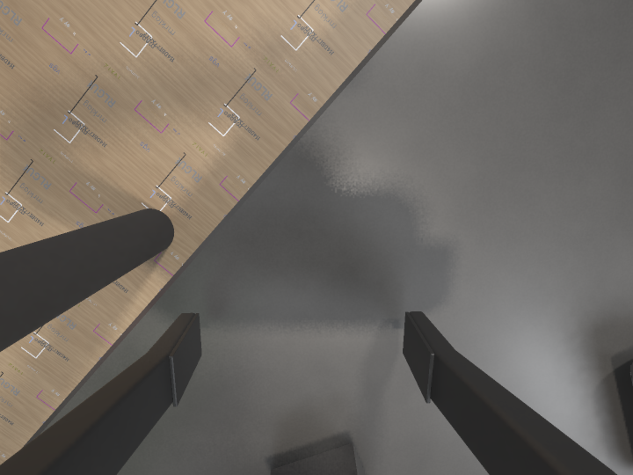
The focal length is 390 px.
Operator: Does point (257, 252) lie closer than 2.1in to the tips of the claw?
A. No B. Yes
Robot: B
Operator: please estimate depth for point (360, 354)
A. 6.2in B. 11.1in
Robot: A
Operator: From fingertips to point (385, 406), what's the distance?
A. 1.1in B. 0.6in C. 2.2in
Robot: C
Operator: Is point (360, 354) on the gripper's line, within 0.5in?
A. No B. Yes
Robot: A
